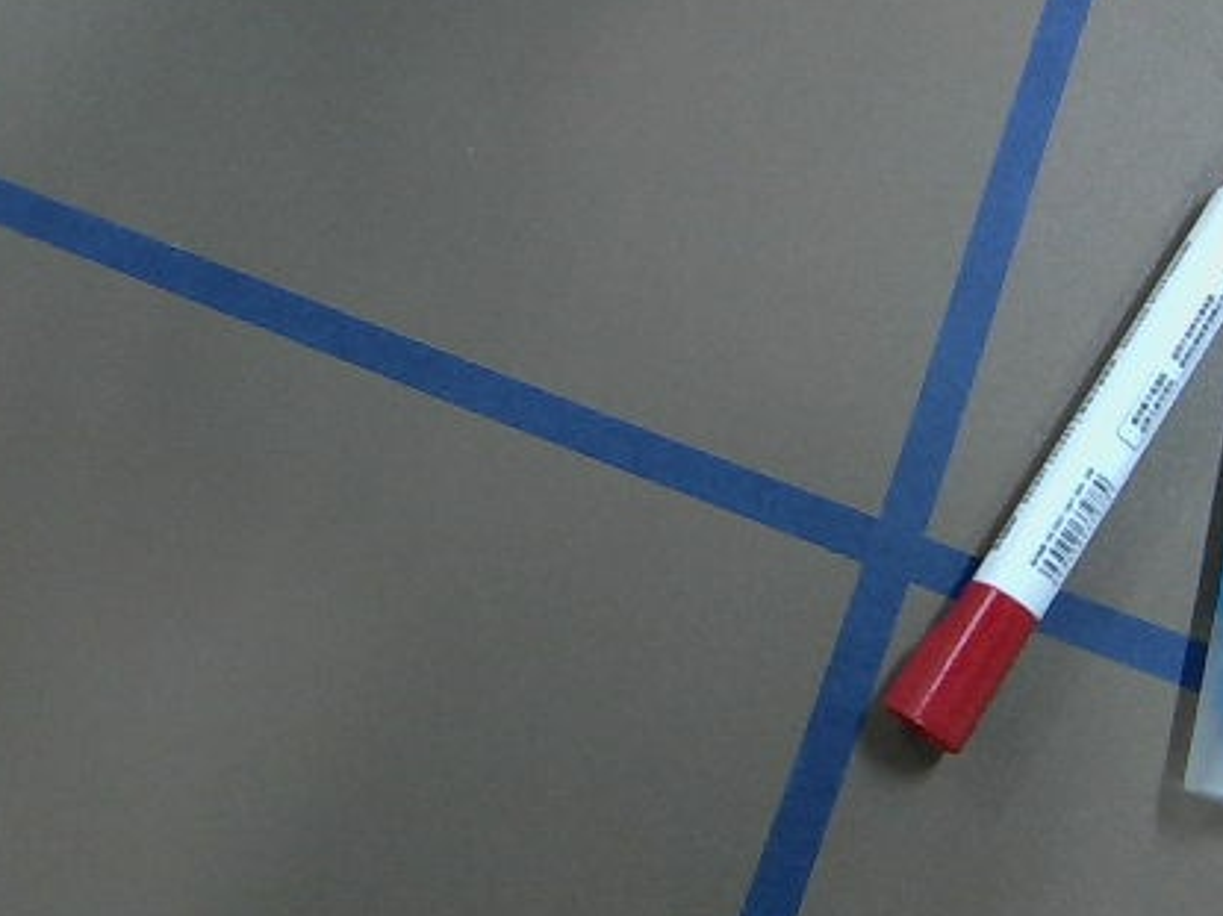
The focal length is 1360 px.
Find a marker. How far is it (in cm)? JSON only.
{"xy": [944, 690], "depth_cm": 26.1}
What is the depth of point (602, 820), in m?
0.266
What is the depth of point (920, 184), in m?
0.306
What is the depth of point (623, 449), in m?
0.289
